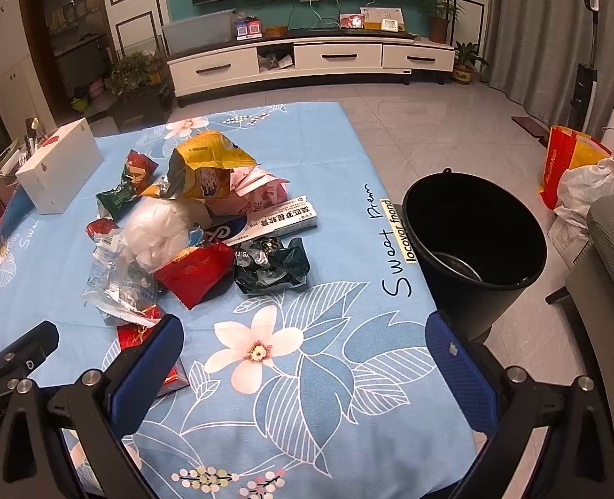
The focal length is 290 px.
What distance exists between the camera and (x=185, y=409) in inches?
8.60

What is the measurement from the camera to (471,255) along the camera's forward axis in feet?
1.500

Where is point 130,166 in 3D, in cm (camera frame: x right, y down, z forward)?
(-29.5, -13.5, 40.4)

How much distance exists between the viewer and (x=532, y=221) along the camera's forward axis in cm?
33.2

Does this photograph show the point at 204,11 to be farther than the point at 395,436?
Yes

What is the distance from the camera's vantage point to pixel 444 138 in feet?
4.172

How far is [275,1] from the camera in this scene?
1.430 m

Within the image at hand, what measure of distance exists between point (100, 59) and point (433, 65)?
3679mm

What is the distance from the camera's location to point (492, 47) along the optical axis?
5.418 feet

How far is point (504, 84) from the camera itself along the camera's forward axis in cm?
174.4

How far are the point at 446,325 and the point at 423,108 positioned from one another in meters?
1.785

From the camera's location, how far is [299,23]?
1.581 meters

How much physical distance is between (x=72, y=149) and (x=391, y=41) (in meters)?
1.915

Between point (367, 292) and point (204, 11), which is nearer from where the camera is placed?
point (367, 292)

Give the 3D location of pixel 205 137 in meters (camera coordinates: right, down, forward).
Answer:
(-0.097, -0.107, 0.252)

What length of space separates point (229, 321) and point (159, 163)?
36.4cm

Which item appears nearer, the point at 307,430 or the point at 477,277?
the point at 307,430

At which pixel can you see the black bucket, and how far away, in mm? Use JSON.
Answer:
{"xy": [475, 247], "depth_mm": 447}
